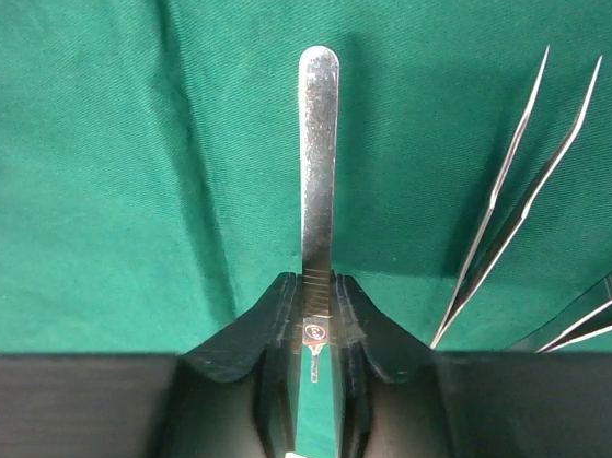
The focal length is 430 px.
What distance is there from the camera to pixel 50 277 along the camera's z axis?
0.237m

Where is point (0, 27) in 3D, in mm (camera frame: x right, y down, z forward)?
(-96, -64, 136)

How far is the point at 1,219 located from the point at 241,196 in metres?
0.142

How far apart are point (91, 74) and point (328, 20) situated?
0.081 m

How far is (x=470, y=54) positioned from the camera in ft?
0.321

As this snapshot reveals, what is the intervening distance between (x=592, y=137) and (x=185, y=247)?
0.145 m

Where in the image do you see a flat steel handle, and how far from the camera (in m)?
[319, 149], 0.111 m

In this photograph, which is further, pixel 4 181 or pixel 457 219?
pixel 4 181

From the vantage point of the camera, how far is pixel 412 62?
10.4 cm

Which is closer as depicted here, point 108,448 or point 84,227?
point 108,448

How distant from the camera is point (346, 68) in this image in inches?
4.34

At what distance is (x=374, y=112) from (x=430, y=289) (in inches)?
2.70

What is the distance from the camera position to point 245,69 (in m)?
0.120

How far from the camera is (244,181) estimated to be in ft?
0.483

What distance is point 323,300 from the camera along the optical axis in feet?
0.449

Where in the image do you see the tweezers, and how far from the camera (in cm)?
(527,206), 11.7 cm

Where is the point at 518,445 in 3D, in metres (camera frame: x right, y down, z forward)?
(0.014, 0.015, 0.028)

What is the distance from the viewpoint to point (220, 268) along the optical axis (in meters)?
0.182

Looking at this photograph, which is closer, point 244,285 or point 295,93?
point 295,93
